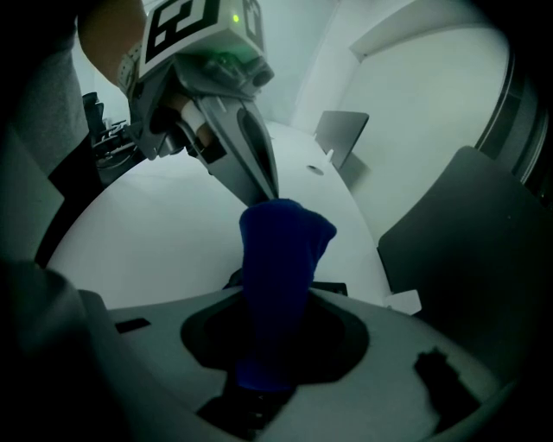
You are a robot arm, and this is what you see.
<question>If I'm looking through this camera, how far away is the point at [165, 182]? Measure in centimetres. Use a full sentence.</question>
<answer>Looking through the camera, the point at [165, 182] is about 24.2 cm away.</answer>
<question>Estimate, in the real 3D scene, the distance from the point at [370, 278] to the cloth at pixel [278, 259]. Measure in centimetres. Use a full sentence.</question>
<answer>Measured in 3D, the distance from the point at [370, 278] to the cloth at pixel [278, 259] is 21.5 cm.</answer>
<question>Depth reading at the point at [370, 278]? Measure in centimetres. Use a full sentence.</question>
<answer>The range from the camera to the point at [370, 278] is 19.1 cm.</answer>
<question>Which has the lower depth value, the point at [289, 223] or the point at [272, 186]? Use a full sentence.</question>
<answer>Of the point at [272, 186] and the point at [289, 223], the one nearer the lens is the point at [289, 223].</answer>
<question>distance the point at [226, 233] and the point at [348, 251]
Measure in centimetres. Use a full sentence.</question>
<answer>The segment joining the point at [226, 233] and the point at [348, 251] has a length of 21.7 cm.</answer>
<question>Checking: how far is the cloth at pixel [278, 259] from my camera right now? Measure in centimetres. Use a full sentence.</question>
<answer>The distance between the lens and the cloth at pixel [278, 259] is 7.4 cm.</answer>
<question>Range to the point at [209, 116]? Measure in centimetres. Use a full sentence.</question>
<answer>Measured from the camera, the point at [209, 116] is 6.2 cm away.</answer>
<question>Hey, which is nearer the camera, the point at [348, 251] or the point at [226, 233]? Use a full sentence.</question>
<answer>Checking the point at [348, 251] against the point at [226, 233], the one with less depth is the point at [226, 233].</answer>
